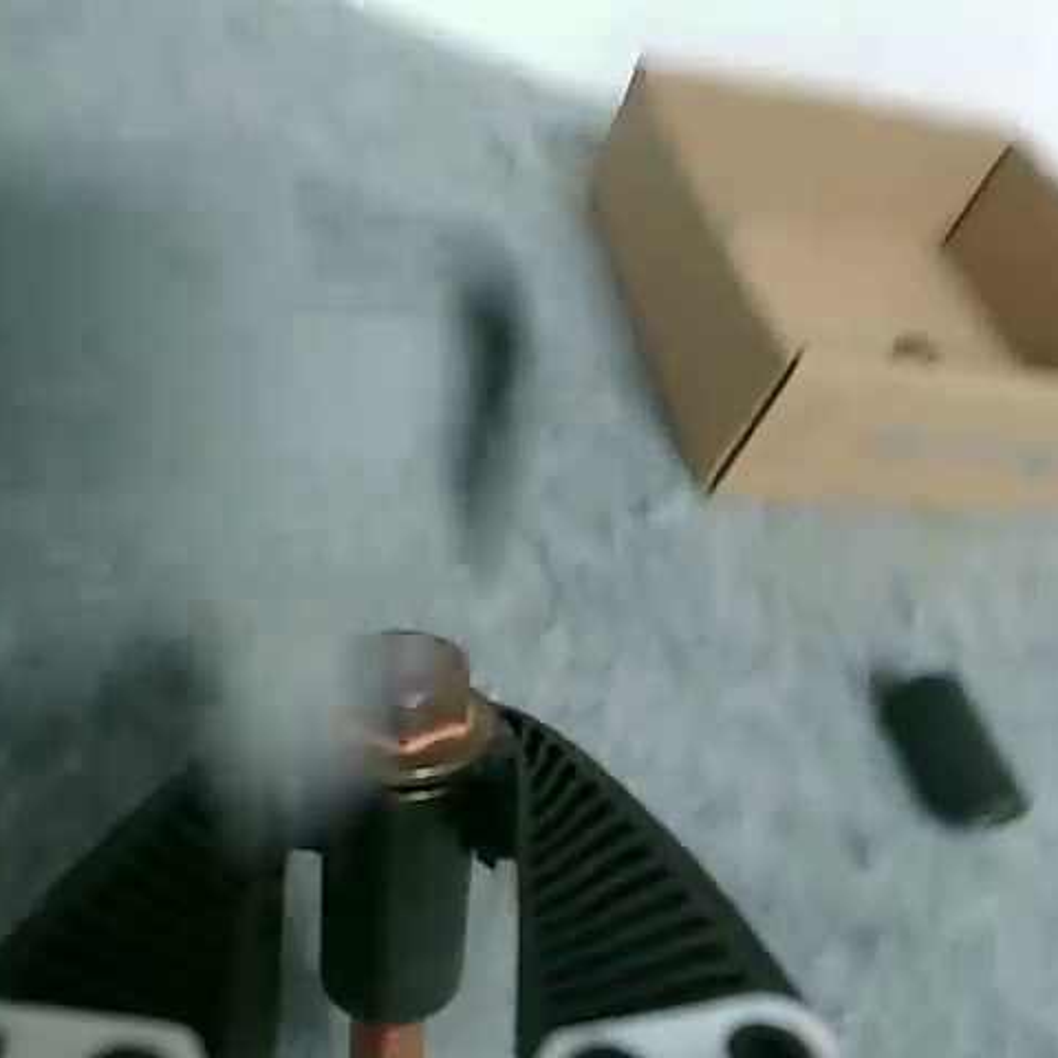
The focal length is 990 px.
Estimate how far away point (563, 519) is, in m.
0.253
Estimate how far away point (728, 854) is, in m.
0.201
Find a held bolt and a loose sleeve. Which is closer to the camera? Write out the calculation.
Held bolt: at (400, 706), depth ≈ 10.9 cm
Loose sleeve: at (951, 748), depth ≈ 21.6 cm
Depths: 10.9 < 21.6
Closer to the camera: held bolt
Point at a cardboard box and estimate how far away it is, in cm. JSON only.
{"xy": [920, 452], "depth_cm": 26.9}
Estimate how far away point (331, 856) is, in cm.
11.2
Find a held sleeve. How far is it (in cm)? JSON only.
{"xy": [393, 880], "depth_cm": 11.1}
